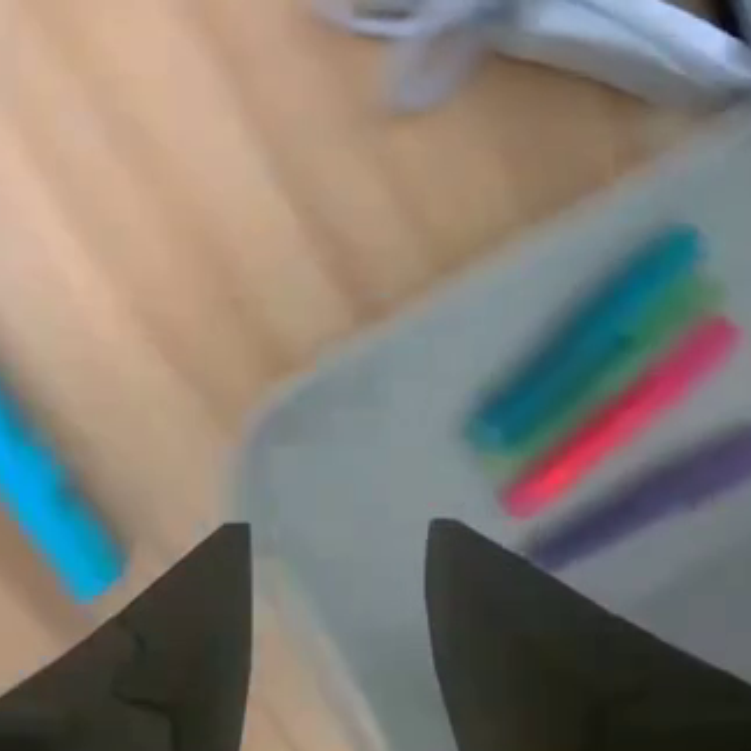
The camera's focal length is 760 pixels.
Input: For a narrow frame that holds only half the photo, left or right, which half should go in so the red marker at (668, 382) is excluded?
Output: left
Input: A graduated filter darkens the photo progressively toward its bottom edge. Which of the green marker at (694, 301) or the purple marker at (731, 456) gets darkened more?
Output: the purple marker
Input: If the camera turned away from the red marker at (668, 382) by mistake, from which edge of the view would the red marker at (668, 382) leave, right or left?
Output: right
Input: Compared with the right side of the image, does the left side show more or less of the green marker at (694, 301)?
Output: less
